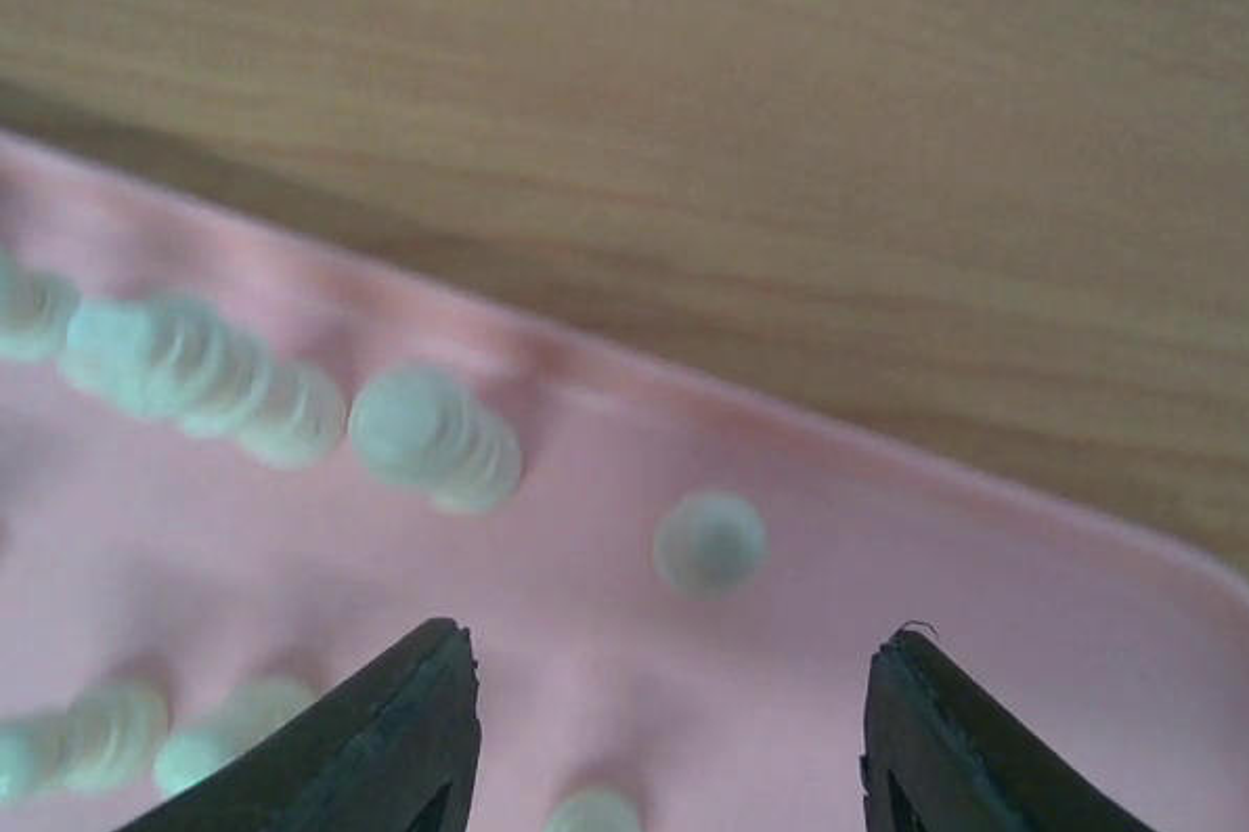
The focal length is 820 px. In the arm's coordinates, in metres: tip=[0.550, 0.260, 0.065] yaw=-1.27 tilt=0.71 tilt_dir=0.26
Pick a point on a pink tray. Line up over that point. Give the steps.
Pink tray: at (156, 550)
Going straight down, the gripper lands at: (672, 650)
Gap right in the image: about -0.090 m
Gap up in the image: about 0.015 m
Image right, in the arm's axes = (cos(yaw), sin(yaw)) = (cos(-1.27), sin(-1.27)) = (0.296, -0.955)
Image up, in the arm's axes = (-sin(yaw), cos(yaw)) = (0.955, 0.296)
Move = gap right * image right + gap up * image up = -0.090 * (0.296, -0.955) + 0.015 * (0.955, 0.296) = (-0.012, 0.090) m
Target = tip + move = (0.550, 0.260) + (-0.012, 0.090) = (0.538, 0.350) m
Distance to move = sqrt((-0.012)^2 + 0.090^2) = 0.091 m
Lined up before moving (within 0.02 m)? 0.091 >= 0.02, so no
